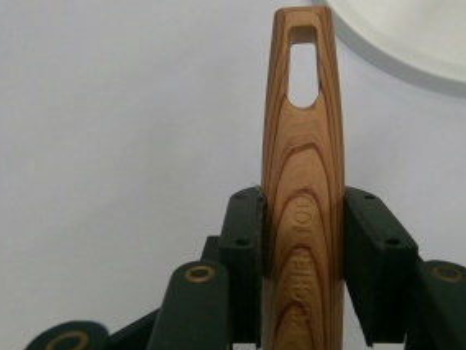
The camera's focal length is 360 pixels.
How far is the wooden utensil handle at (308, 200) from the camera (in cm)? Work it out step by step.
Actual span ≈ 2.1 cm
Edge pixels: (266, 200), (343, 200)
Apparent span = 343 - 266 = 77 px
Distance from the camera = focal length * actual span / apparent span = 360 * 2.1 / 77 = 9.8 cm
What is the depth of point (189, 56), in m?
0.20
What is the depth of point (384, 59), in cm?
19.7
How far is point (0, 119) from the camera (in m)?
0.19
